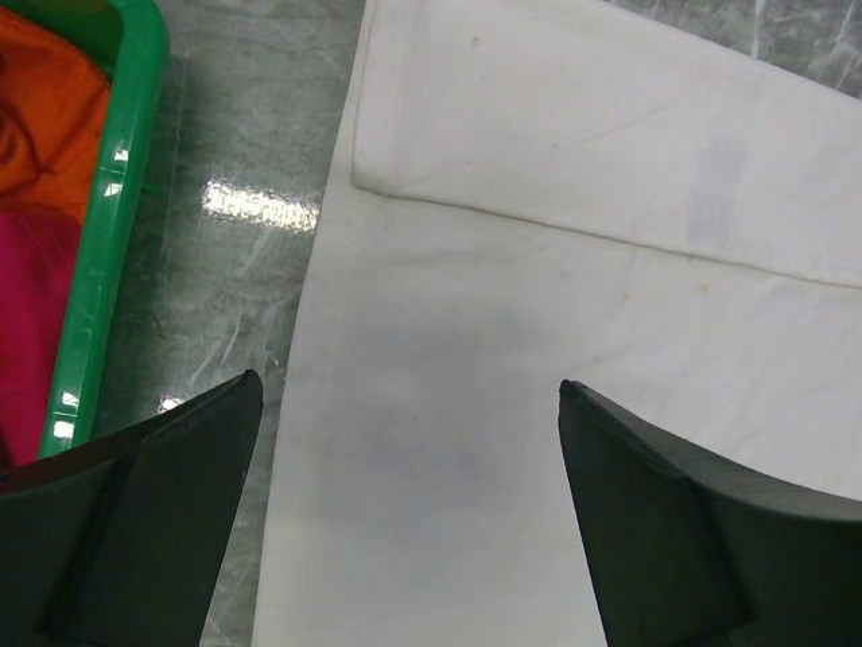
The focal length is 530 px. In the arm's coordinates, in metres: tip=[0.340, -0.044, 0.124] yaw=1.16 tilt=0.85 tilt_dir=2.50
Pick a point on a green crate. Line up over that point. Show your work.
Green crate: pixel (121, 33)
Spot straight below the gripper: (359, 348)
Gap right in the picture ≈ -0.088 m
Gap up in the picture ≈ 0.113 m
Picture right, in the arm's axes = (cos(yaw), sin(yaw)) = (cos(1.16), sin(1.16)) = (0.399, 0.917)
Picture up, in the arm's axes = (-sin(yaw), cos(yaw)) = (-0.917, 0.399)
Move = gap right × picture right + gap up × picture up = -0.088 × (0.399, 0.917) + 0.113 × (-0.917, 0.399) = (-0.139, -0.036) m
Goal = tip + move = (0.340, -0.044) + (-0.139, -0.036) = (0.201, -0.080) m
Distance to move = √((-0.139)² + (-0.036)²) = 0.144 m
Lined up before the move (within 0.02 m)? 0.144 ≥ 0.02, so no
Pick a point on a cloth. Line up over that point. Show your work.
Cloth: pixel (423, 526)
Spot straight below the gripper: (359, 348)
Gap right in the picture ≈ 0.034 m
Gap up in the picture ≈ -0.093 m
Picture right, in the arm's axes = (cos(yaw), sin(yaw)) = (cos(1.16), sin(1.16)) = (0.399, 0.917)
Picture up, in the arm's axes = (-sin(yaw), cos(yaw)) = (-0.917, 0.399)
Move = gap right × picture right + gap up × picture up = 0.034 × (0.399, 0.917) + (-0.093) × (-0.917, 0.399) = (0.099, -0.006) m
Goal = tip + move = (0.340, -0.044) + (0.099, -0.006) = (0.439, -0.050) m
Distance to move = √(0.099² + (-0.006)²) = 0.099 m
Lined up before the move (within 0.02 m)? 0.099 ≥ 0.02, so no
